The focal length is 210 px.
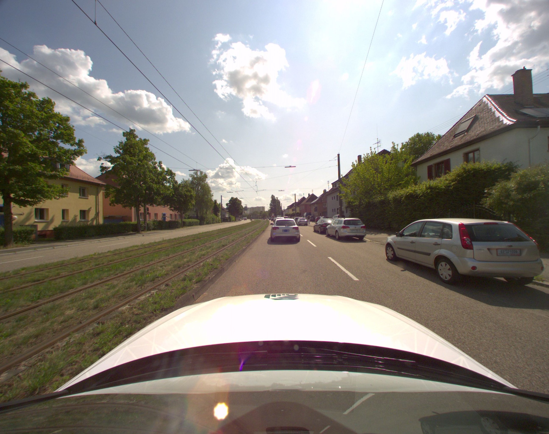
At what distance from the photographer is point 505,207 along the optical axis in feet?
27.8

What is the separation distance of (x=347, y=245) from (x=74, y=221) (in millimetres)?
30865

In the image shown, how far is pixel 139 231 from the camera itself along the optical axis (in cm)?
2734

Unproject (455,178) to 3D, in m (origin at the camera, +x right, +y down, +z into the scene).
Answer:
(11.33, -2.32, 13.13)

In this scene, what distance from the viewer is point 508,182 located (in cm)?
889

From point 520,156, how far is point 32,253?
30280mm

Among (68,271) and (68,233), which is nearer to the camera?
(68,271)

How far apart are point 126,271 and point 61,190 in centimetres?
1730

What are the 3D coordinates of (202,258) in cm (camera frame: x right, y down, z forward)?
(-257, 144, 697)

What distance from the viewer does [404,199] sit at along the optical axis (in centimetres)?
1556

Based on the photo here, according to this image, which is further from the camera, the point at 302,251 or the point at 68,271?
the point at 302,251

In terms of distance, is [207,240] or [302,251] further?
[207,240]

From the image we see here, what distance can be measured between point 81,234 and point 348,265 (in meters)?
26.7

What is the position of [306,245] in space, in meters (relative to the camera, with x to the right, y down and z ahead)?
(1.47, 1.56, 10.83)

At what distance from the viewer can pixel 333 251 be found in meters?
8.97

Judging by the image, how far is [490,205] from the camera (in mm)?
9019

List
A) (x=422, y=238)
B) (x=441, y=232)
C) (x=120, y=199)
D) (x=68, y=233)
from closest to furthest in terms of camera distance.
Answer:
(x=441, y=232) → (x=422, y=238) → (x=68, y=233) → (x=120, y=199)

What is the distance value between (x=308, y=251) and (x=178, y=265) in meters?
5.17

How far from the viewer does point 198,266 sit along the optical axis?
5.89 m

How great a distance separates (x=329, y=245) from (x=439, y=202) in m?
8.09

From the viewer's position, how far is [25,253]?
1249 centimetres

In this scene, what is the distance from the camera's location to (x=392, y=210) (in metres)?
17.0

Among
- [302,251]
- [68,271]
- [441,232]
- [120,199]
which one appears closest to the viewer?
[441,232]
